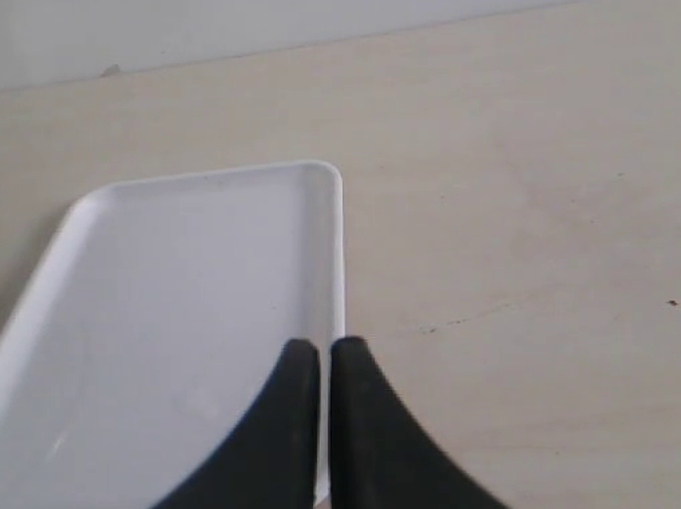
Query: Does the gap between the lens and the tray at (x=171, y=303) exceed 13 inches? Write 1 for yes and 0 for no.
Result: 1
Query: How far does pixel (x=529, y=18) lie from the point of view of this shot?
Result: Pixel (x=529, y=18) sits 26.4 inches from the camera.
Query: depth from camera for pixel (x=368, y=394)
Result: The camera sees pixel (x=368, y=394) at a depth of 3.8 inches.
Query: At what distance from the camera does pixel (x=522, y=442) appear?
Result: Judging by eye, pixel (x=522, y=442) is 11.8 inches from the camera.
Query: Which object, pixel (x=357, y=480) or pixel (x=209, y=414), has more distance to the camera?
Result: Between pixel (x=357, y=480) and pixel (x=209, y=414), the greater distance from the camera belongs to pixel (x=209, y=414).
